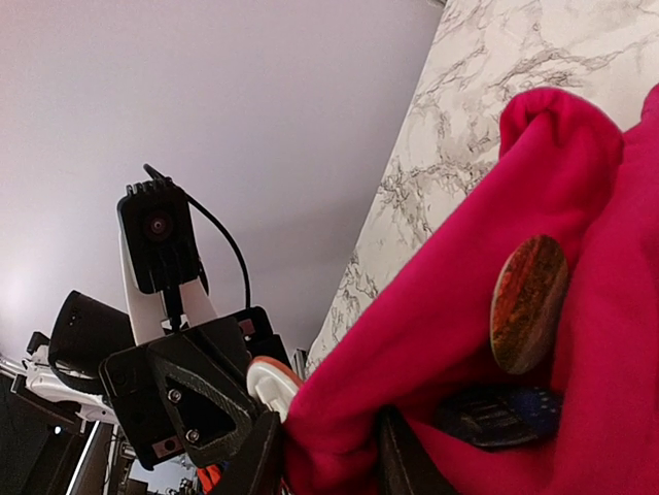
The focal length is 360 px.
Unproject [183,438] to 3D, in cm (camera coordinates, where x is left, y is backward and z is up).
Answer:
(6.5, -14.3, -9.2)

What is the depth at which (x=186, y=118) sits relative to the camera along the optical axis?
0.522 metres

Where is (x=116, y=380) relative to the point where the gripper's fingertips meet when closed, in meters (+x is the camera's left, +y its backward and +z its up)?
(0.101, -0.051, -0.014)

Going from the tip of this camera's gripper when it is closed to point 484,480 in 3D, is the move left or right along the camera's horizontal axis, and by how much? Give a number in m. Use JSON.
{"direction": "right", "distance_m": 0.047}

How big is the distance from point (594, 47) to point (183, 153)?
556 mm

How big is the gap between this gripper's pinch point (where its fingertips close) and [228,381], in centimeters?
4.4

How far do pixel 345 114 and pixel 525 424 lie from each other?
0.546 metres

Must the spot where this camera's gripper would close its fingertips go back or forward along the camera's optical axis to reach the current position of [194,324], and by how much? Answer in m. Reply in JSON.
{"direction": "forward", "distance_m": 0.094}

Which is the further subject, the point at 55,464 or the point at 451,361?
the point at 55,464

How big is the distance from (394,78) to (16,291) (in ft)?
2.810

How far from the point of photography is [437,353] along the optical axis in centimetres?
8.1

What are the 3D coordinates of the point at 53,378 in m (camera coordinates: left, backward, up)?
(0.313, -0.311, -0.156)

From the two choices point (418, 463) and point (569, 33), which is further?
point (569, 33)

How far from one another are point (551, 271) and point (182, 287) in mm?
168

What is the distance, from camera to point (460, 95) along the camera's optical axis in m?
0.354

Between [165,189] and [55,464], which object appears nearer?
[165,189]

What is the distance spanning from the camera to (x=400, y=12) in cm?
52.0

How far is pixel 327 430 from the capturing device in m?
0.080

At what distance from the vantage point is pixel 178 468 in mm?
3330

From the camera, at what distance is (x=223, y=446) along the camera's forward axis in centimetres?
12.6

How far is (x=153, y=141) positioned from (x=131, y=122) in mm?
54

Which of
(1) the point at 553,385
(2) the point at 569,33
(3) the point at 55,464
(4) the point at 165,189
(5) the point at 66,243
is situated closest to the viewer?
(1) the point at 553,385

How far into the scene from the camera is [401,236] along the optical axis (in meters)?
0.410

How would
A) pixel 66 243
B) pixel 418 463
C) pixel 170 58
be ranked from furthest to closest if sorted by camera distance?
pixel 66 243, pixel 170 58, pixel 418 463

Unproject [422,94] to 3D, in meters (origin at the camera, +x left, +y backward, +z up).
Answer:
(-0.143, -0.456, 0.212)

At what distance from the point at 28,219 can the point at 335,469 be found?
0.721m

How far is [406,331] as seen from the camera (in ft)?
0.263
